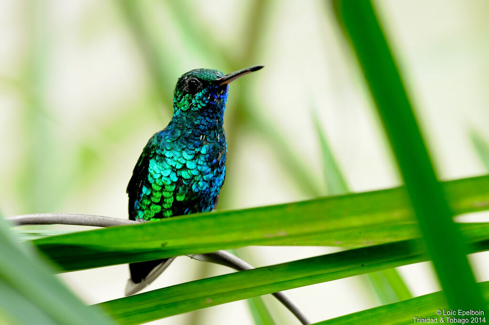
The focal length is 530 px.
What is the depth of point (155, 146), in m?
0.165
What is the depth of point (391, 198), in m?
0.085
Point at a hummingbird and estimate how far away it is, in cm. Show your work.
Location: (182, 161)
Edge pixels: (127, 295), (217, 71)
Apparent size = sqrt((217 - 127)**2 + (295 - 71)**2) = 241 px
Physical size ~ 7.5 cm
Distance = focal length * physical size / apparent size = 530 * 7.5 / 241 = 16.5 cm
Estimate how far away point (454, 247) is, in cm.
7.2
